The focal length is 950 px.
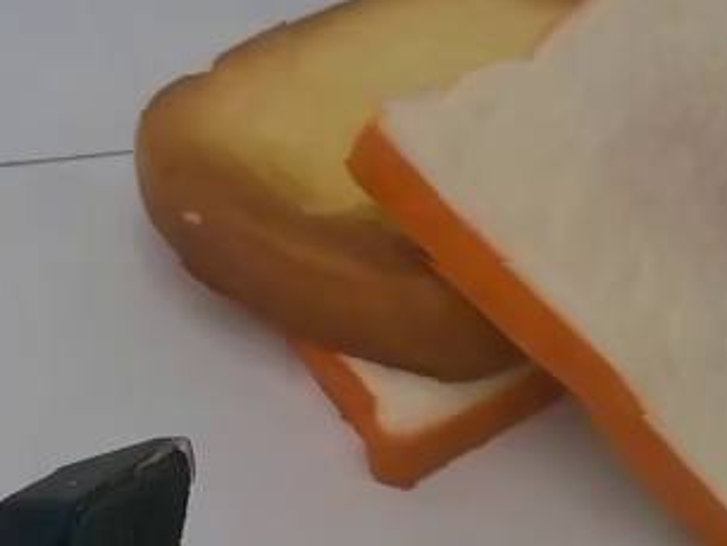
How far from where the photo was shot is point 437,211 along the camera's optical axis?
14.8 centimetres

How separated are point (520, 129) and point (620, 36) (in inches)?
1.42

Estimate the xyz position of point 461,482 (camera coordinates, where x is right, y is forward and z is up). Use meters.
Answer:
(0.018, 0.167, -0.038)

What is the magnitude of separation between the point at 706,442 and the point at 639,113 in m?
0.06

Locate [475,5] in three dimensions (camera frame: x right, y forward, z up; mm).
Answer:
(30, 259, 70)

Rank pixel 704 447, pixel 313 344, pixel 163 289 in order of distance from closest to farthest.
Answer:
1. pixel 704 447
2. pixel 313 344
3. pixel 163 289

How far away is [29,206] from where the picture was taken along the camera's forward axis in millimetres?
222

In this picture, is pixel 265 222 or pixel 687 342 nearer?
pixel 687 342

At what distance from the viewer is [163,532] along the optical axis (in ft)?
0.31

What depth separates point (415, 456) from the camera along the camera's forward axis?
165mm

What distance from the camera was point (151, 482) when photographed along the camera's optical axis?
9.1 cm

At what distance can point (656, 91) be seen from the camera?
17.8cm

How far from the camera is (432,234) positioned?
0.15m

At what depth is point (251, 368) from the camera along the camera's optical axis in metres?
0.19

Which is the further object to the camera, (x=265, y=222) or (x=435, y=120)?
(x=265, y=222)

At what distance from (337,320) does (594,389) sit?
4.7cm

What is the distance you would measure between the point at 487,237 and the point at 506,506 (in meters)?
0.05

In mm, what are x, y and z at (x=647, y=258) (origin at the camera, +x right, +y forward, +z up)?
(48, 158, 2)

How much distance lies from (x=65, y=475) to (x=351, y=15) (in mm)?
189

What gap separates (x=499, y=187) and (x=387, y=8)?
118mm

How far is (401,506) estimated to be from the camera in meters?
0.16

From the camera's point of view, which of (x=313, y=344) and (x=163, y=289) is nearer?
(x=313, y=344)

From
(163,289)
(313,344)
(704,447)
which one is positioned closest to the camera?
(704,447)
